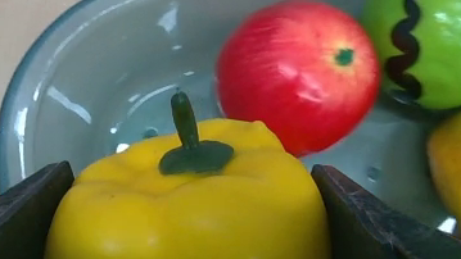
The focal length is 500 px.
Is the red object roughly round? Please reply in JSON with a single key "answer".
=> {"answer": "yes"}
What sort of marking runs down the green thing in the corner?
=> A dark wavy line
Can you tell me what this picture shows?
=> A shiny yellow pepper with a green stem sits between two dark gripper fingers over a clear bowl that also holds red, green and orange-yellow fruit-like objects.
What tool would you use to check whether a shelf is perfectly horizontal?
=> A spirit level
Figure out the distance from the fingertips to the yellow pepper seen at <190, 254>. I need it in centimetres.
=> ~5.1 centimetres.
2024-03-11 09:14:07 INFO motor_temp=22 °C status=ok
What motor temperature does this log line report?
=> The motor temperature is reported as 22 °C.
